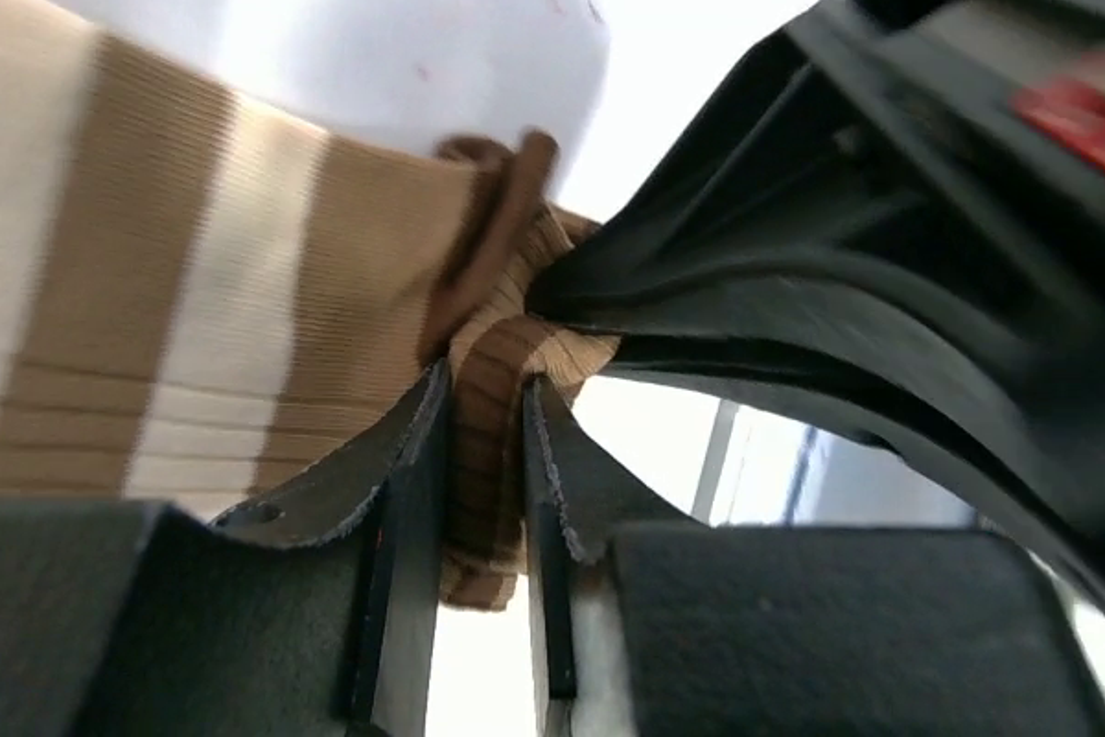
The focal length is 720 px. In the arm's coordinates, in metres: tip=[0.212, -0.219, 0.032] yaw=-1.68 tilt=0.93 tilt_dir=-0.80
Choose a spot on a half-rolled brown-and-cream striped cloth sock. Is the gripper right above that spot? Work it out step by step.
Half-rolled brown-and-cream striped cloth sock: pixel (192, 286)
Spot straight below the gripper: (445, 366)
Error right in the picture ≈ -0.051 m
Error up in the picture ≈ 0.024 m
Picture right, in the arm's axes = (cos(yaw), sin(yaw)) = (cos(-1.68), sin(-1.68)) = (-0.109, -0.994)
Picture up, in the arm's axes = (-sin(yaw), cos(yaw)) = (0.994, -0.109)
Move = error right × picture right + error up × picture up = -0.051 × (-0.109, -0.994) + 0.024 × (0.994, -0.109) = (0.029, 0.048) m
New position = tip + move = (0.212, -0.219) + (0.029, 0.048) = (0.241, -0.171) m
Length of the move = √(0.029² + 0.048²) = 0.056 m
Lined up (within 0.02 m)? 0.056 ≥ 0.02, so no
